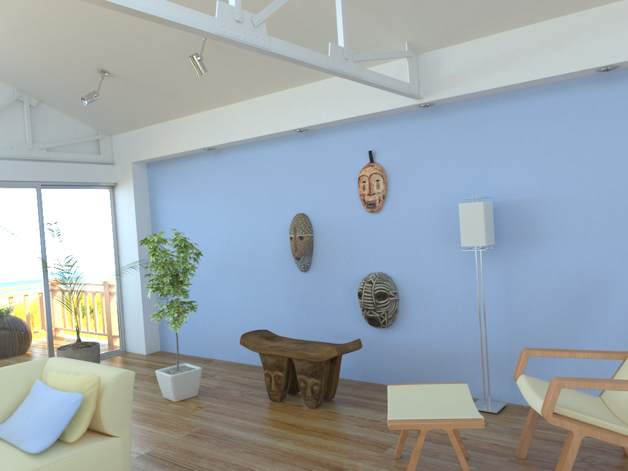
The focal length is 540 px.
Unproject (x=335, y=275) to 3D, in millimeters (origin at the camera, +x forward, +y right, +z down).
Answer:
(4765, 191, 347)

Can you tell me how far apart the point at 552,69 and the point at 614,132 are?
1.81ft

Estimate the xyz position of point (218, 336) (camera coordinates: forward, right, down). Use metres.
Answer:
(5.74, -1.01, 1.07)

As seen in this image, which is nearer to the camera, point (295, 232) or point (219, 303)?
point (295, 232)

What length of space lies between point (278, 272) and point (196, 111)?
5.91ft

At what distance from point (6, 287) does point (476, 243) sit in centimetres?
453

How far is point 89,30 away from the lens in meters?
4.33

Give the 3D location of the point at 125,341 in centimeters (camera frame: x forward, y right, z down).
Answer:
(646, -224, 126)

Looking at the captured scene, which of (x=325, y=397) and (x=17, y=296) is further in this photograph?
(x=17, y=296)

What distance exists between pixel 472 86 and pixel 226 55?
1.94 metres

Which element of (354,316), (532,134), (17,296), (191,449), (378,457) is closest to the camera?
(378,457)

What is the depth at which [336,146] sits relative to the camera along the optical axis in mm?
4680

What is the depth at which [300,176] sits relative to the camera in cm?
494

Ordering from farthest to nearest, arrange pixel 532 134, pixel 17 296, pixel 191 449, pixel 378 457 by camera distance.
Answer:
pixel 17 296, pixel 532 134, pixel 191 449, pixel 378 457

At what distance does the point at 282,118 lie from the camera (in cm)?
477

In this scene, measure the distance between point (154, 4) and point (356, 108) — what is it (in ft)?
7.73

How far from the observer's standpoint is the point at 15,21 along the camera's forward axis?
4378 millimetres

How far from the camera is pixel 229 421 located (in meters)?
3.91

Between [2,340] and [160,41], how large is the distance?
11.0 feet

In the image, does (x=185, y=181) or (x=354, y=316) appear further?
(x=185, y=181)

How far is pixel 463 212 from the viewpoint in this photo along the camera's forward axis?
3.76 metres

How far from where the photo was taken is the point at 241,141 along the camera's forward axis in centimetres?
517

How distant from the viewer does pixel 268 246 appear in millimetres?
5227
